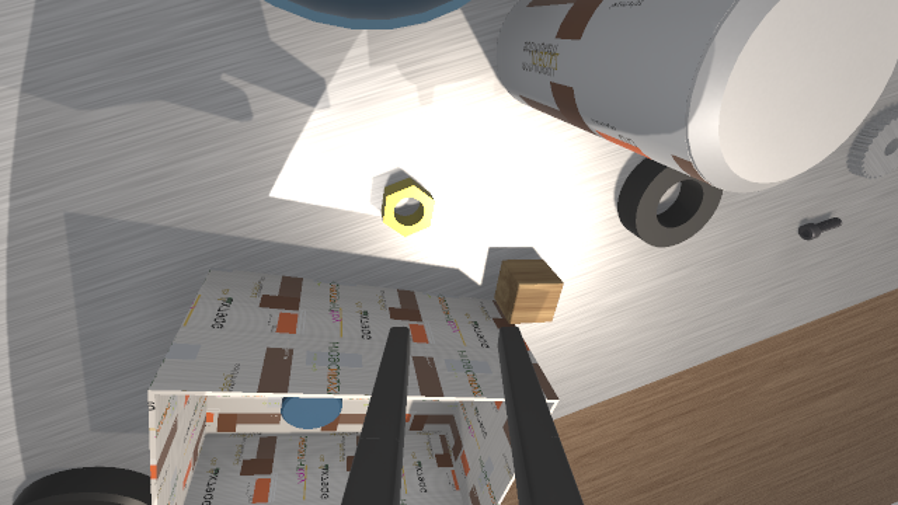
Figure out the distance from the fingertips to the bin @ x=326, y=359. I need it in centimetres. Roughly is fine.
The gap is 8 cm.
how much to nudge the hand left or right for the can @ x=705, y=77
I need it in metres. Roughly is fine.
It comes to 0.05 m right.
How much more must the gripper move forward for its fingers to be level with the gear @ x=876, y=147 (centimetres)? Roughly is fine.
Around 17 cm to go.
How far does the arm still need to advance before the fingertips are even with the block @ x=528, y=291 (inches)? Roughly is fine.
Approx. 3 in.
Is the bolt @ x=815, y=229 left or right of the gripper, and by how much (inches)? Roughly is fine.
Best guess: 11 in right.
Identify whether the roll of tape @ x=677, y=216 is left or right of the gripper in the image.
Right!
